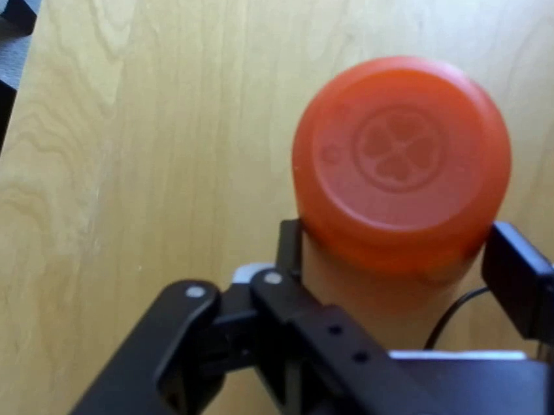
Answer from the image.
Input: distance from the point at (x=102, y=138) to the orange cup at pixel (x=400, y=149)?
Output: 19 cm
